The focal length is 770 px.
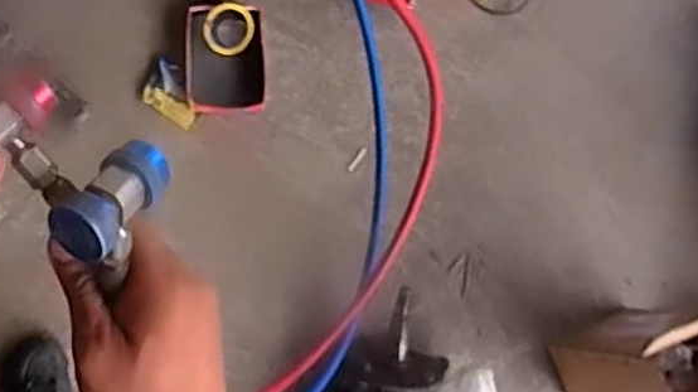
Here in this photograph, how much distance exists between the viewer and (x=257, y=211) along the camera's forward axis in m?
1.41

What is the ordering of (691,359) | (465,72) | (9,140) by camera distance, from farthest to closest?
(465,72), (691,359), (9,140)

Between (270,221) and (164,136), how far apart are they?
0.25 metres

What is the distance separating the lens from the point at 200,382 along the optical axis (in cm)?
36.6

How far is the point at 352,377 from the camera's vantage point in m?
1.30

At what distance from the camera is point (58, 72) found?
1.34 m

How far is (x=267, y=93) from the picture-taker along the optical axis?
1435mm

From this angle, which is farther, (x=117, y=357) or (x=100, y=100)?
(x=100, y=100)

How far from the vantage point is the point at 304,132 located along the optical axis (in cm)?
145.5

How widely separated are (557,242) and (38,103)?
1.31 meters

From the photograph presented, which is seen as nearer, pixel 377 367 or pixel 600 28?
pixel 377 367

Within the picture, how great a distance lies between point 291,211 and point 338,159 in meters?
0.13

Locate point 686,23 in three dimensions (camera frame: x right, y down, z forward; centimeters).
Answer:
(65.2, -35.0, 166.2)

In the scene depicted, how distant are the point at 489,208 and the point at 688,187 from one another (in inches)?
15.25

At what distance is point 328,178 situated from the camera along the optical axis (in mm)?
1440

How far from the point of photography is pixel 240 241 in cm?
139.5

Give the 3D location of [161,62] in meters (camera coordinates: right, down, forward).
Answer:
(-0.350, -0.249, 1.393)

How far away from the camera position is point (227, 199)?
4.605ft

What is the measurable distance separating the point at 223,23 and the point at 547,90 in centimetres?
65.2

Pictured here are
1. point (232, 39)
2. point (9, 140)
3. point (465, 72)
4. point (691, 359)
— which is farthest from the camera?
point (465, 72)

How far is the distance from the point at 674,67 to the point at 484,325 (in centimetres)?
65.5

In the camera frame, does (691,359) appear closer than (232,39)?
Yes

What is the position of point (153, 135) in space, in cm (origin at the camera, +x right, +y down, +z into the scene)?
(-36.4, -11.1, 139.2)
